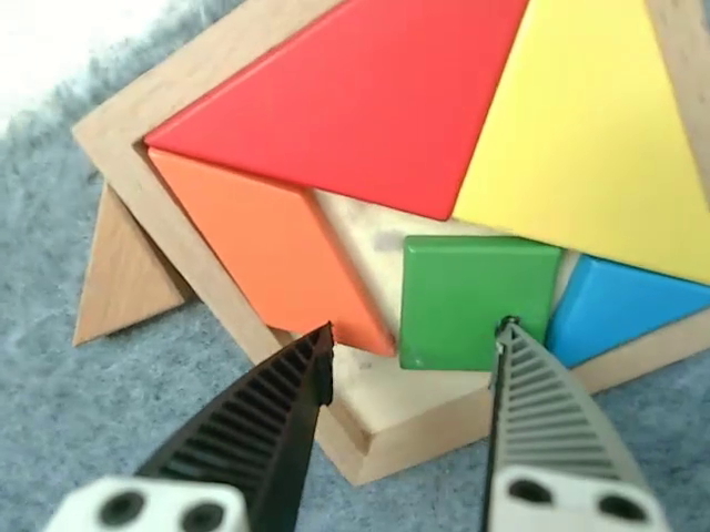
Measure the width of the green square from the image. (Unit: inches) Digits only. 1.3
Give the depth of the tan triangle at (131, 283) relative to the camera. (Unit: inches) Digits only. 4.6
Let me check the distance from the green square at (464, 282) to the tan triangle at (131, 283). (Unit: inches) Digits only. 3.0
